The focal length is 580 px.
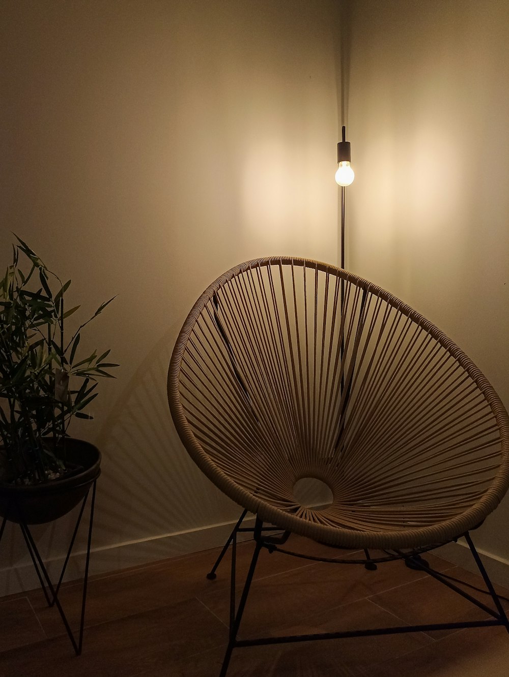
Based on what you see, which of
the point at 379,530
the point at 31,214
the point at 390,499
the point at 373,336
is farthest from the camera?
the point at 373,336

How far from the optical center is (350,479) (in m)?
1.46

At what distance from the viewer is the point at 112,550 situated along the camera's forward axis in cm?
171

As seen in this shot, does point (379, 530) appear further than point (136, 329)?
No

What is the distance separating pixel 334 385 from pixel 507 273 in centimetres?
57

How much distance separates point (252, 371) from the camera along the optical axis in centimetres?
158

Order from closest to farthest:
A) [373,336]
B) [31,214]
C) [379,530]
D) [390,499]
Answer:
[379,530] < [390,499] < [31,214] < [373,336]

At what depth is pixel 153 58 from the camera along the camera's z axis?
173 cm

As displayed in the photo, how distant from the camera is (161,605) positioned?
152 centimetres

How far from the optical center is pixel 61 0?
160cm

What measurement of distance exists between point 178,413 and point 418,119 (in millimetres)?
1252

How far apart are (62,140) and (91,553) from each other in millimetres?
1183

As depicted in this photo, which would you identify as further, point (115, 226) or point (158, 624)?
point (115, 226)

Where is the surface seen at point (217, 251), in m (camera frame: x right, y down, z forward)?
(-0.12, -0.28, 1.88)

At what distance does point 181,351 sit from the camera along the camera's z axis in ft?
4.34

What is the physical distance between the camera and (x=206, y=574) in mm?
1690

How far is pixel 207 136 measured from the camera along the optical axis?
1833mm

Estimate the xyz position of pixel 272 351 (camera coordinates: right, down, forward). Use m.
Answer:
(0.05, 0.04, 1.68)

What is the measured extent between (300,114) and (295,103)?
4 cm

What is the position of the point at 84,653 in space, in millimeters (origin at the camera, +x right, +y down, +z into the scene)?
(-380, 705, 1302)

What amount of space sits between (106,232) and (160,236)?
6.5 inches

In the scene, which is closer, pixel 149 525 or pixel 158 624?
pixel 158 624

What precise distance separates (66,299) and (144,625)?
2.90 feet
